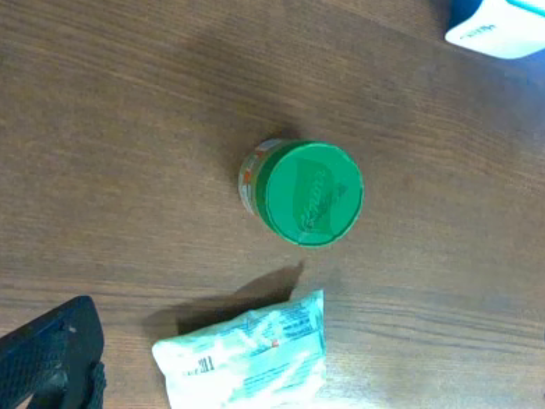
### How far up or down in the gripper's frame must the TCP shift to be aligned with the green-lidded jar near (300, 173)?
Down 0.058 m

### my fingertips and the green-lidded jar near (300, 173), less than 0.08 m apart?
No

